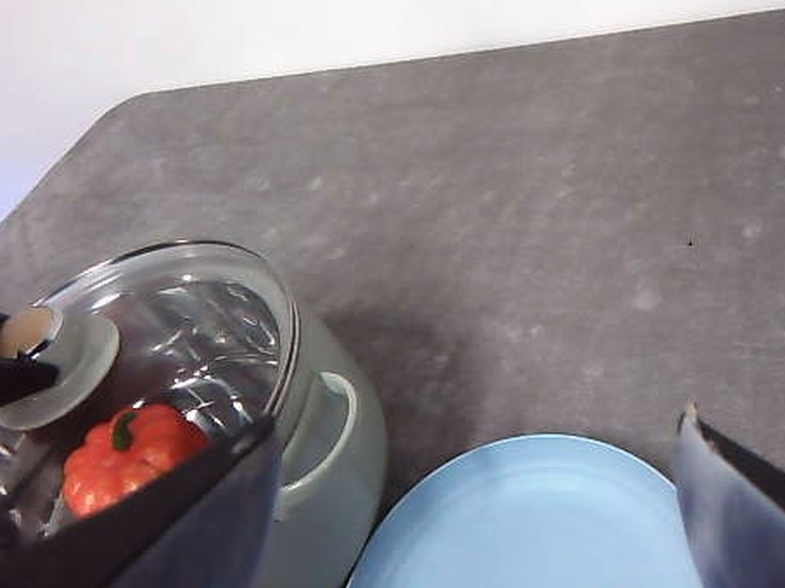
**Question:** From the camera's view, to sweep the orange pumpkin away from the gripper, do you sweep to the right?
**Answer:** no

**Question:** To centre the orange pumpkin, which direction would be productive to pan, left or right?
**Answer:** left

